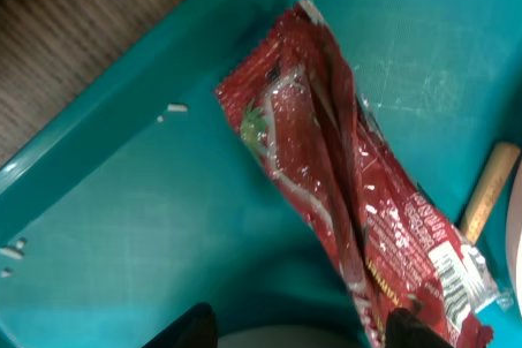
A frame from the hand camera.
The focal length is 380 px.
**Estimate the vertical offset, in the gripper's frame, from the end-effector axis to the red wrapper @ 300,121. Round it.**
up 2 inches

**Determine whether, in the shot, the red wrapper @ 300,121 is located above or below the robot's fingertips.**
above

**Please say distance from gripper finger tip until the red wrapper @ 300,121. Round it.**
2 inches

